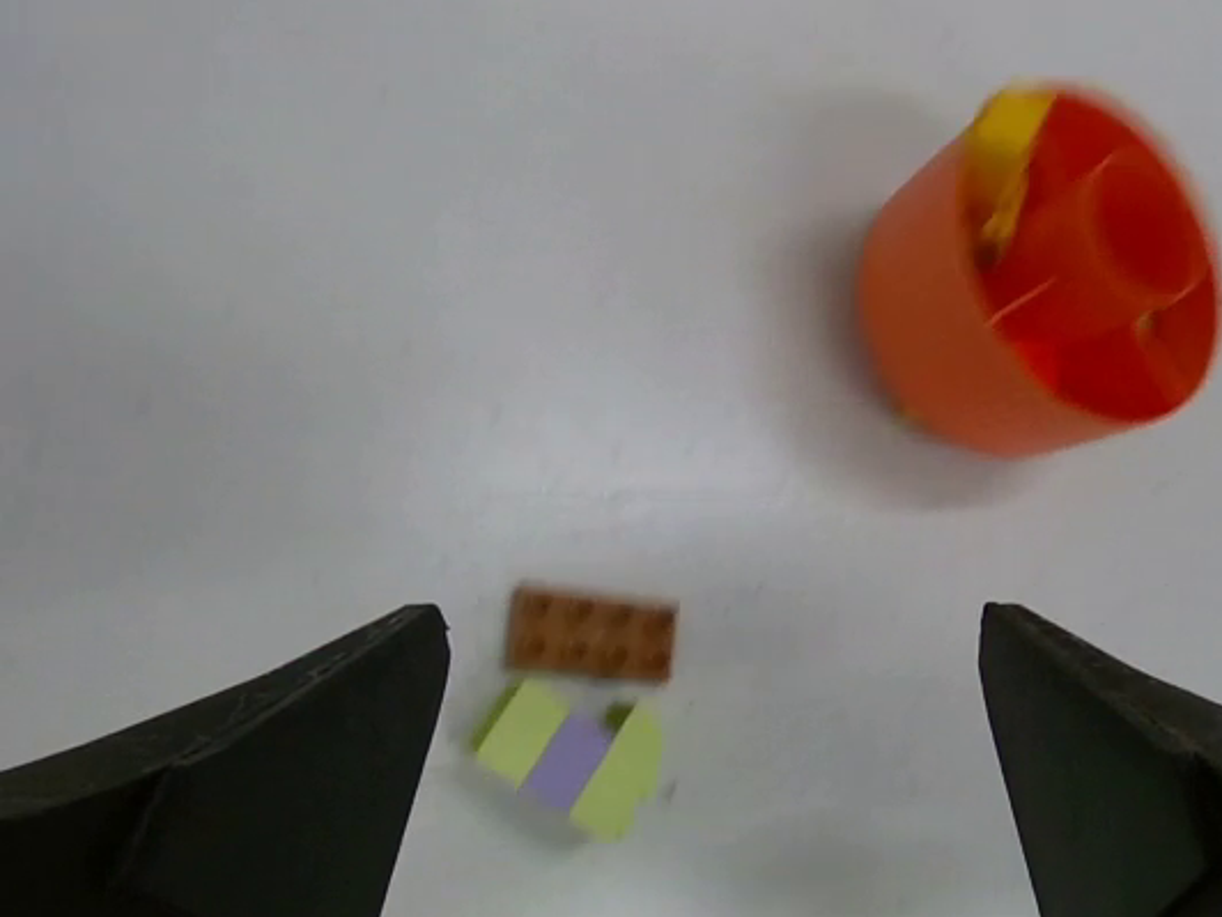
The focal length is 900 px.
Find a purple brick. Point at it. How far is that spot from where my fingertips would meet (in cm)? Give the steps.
Where the fingertips would meet: pixel (706, 623), depth ≈ 14.9 cm
Purple brick: pixel (579, 743), depth ≈ 31.4 cm
Ahead = object depth − fingertip depth = 31.4 − 14.9 = 16.5 cm
Right of the fingertips ≈ -5.1 cm
Down from the fingertips ≈ 6.0 cm
Total distance = √(ahead² + right² + down²) = √(16.5² + (-5.1)² + 6.0²) = 18.3 cm
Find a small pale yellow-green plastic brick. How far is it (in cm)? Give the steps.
Position in the image: (522, 720)
Edge pixels: (492, 771), (547, 686)
Span in the image = √((547 − 492)² + (771 − 686)²) = 101 px
True span ≈ 3.3 cm
Distance from the camera = focal length × true span ÷ span in the image = 900 × 3.3 ÷ 101 = 29.4 cm
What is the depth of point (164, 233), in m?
0.315
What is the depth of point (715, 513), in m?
0.385
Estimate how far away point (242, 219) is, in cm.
32.6
